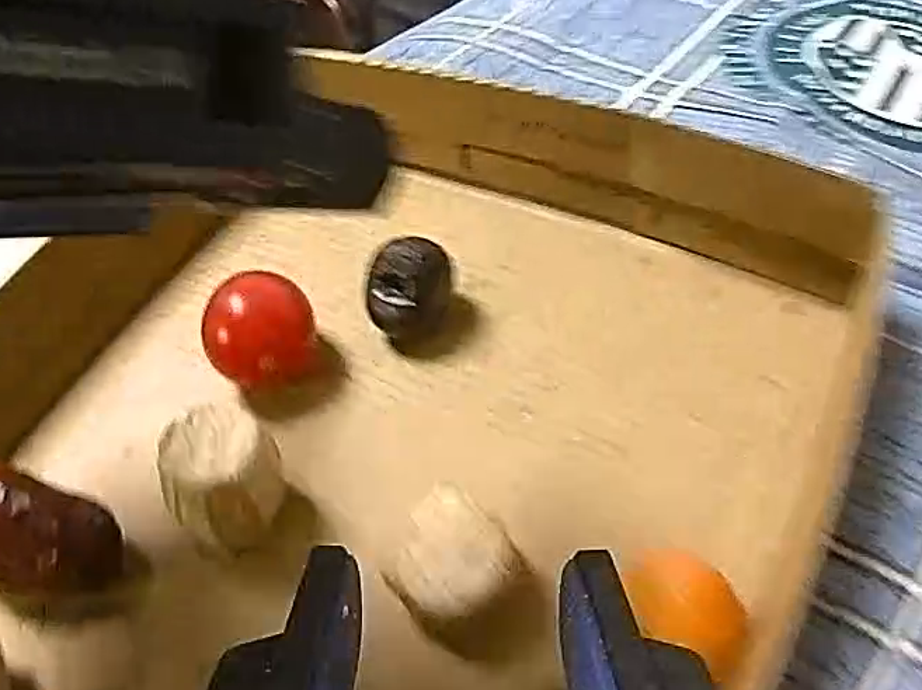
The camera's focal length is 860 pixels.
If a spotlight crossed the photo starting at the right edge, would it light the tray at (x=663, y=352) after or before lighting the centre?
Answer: before
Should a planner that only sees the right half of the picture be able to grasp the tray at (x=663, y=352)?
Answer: yes
